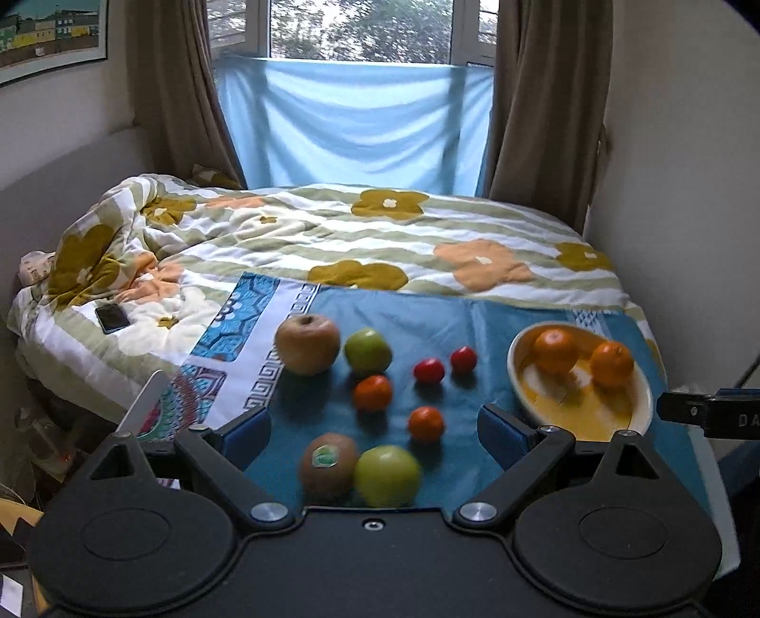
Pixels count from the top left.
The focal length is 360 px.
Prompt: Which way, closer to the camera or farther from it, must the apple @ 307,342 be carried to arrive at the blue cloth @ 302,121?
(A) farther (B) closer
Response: A

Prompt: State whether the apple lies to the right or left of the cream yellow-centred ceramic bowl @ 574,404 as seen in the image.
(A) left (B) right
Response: A

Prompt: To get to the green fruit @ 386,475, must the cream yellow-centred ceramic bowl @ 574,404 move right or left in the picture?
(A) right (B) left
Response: B

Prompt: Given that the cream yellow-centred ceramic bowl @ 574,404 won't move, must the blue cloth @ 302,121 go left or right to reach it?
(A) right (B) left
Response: A

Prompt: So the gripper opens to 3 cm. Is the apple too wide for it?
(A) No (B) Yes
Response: B

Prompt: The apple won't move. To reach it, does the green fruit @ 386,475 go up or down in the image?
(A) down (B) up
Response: B

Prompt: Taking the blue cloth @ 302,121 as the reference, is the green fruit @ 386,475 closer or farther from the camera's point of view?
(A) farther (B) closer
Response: B

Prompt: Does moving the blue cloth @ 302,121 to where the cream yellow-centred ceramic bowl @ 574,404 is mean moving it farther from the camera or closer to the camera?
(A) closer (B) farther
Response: A

